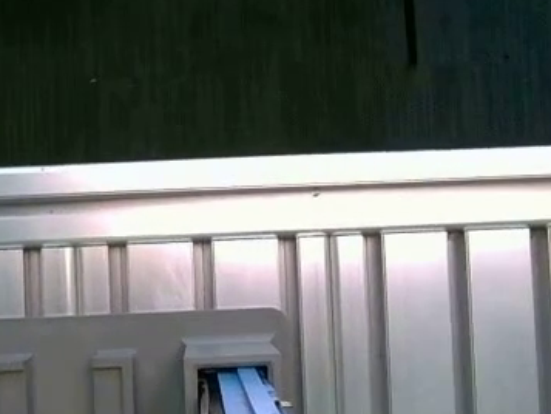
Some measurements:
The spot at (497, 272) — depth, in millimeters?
296
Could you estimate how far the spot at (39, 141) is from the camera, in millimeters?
1070
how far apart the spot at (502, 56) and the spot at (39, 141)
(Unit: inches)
34.2
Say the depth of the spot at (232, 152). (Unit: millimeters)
1110
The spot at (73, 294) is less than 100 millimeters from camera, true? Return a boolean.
false
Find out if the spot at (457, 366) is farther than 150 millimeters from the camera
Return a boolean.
true
